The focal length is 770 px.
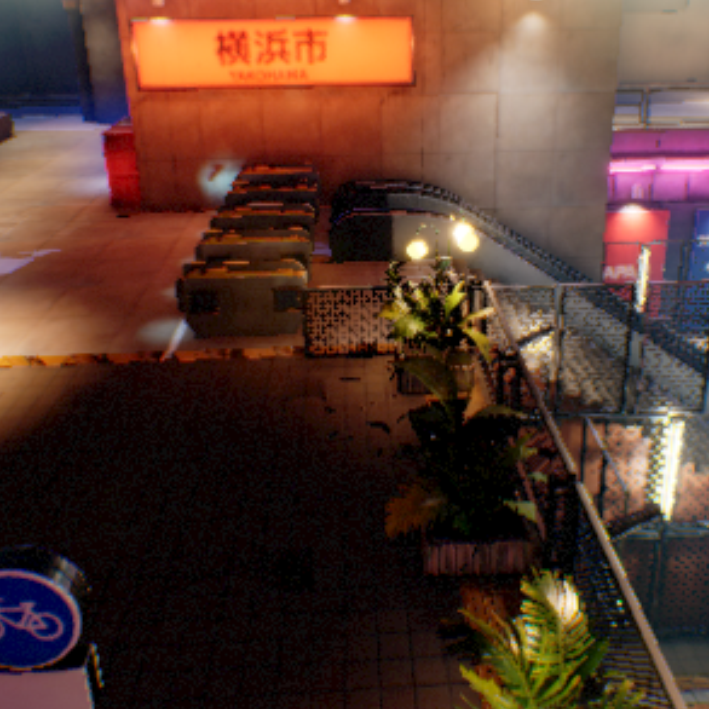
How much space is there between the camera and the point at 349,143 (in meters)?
19.3

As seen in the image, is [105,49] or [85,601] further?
[105,49]

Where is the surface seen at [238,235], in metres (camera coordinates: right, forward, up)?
(-2.12, 14.23, 2.27)

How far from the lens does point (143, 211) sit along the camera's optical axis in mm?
19967

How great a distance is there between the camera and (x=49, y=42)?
4125cm

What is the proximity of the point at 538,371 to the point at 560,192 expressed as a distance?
8785mm

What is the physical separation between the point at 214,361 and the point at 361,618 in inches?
227

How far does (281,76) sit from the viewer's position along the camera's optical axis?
1836 centimetres

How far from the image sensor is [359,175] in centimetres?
1970

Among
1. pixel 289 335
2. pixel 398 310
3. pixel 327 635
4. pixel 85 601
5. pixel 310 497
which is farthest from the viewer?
pixel 289 335

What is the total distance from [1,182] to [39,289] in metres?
9.92

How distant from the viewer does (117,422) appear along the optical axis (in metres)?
10.8

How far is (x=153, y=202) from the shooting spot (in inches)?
788

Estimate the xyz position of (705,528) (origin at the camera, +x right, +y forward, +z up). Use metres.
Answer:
(6.26, 13.97, -3.00)

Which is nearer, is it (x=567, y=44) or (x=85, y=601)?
(x=85, y=601)

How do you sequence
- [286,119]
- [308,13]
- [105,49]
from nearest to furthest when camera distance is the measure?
1. [308,13]
2. [286,119]
3. [105,49]

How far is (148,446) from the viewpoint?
1028 cm

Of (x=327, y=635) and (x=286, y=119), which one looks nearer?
(x=327, y=635)

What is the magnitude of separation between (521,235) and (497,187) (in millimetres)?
1475

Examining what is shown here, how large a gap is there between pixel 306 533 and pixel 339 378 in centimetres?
342

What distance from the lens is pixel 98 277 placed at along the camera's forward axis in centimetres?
1584

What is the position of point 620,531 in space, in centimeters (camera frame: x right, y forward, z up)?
(275, 812, -175)

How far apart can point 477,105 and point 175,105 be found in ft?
24.9
